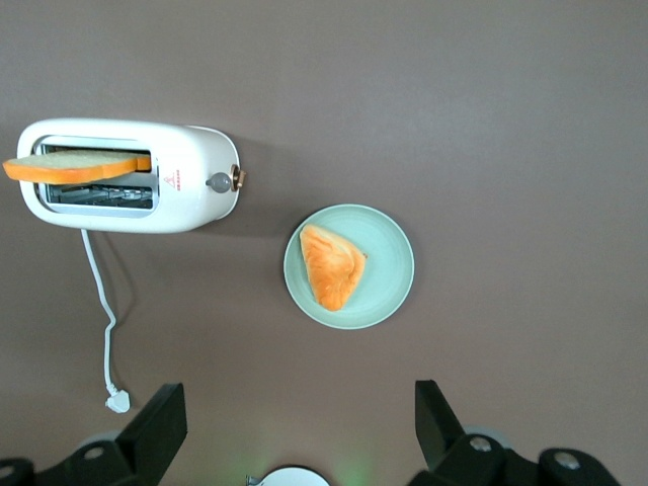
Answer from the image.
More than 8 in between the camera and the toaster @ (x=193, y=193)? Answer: yes
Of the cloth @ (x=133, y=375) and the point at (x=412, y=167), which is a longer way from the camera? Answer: I can't spot any cloth.
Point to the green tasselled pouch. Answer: I can't see the green tasselled pouch here.
